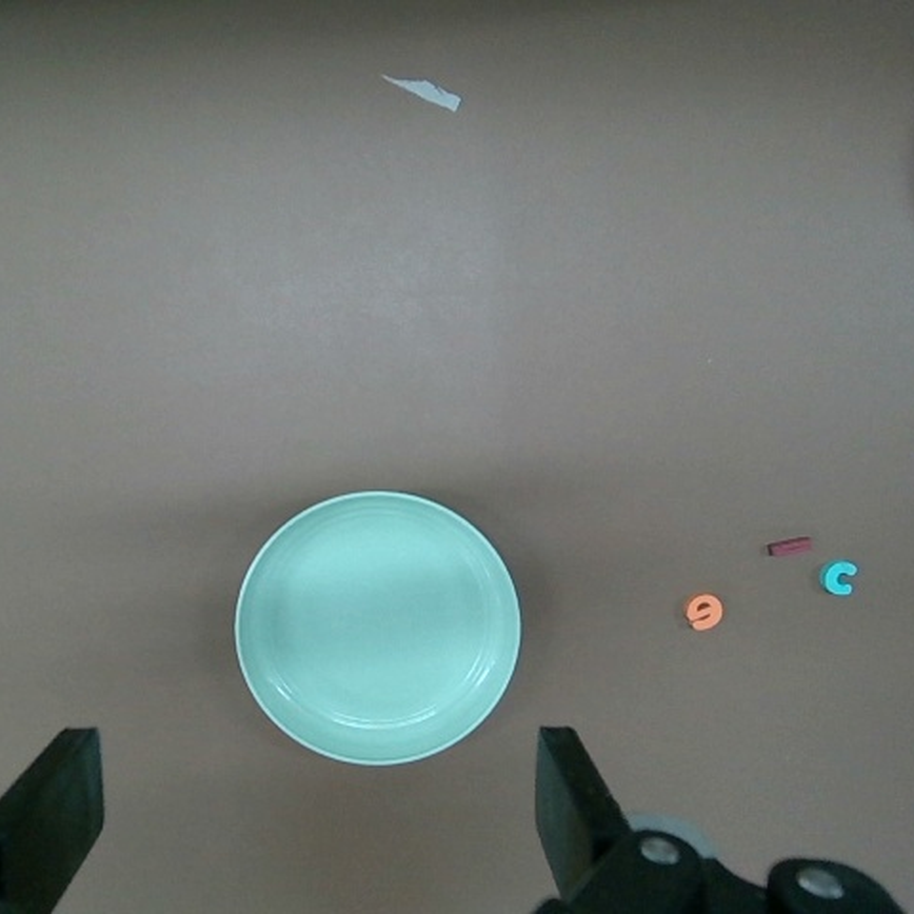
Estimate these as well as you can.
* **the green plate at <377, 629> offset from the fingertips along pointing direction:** 14 inches.
